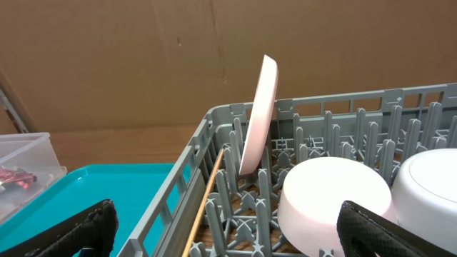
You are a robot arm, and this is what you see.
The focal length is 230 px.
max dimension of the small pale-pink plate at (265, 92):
14.9 centimeters
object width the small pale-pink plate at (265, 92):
2.2 centimeters
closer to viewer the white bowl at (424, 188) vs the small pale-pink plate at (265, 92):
the white bowl
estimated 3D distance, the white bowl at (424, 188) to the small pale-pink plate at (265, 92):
17.4 centimeters
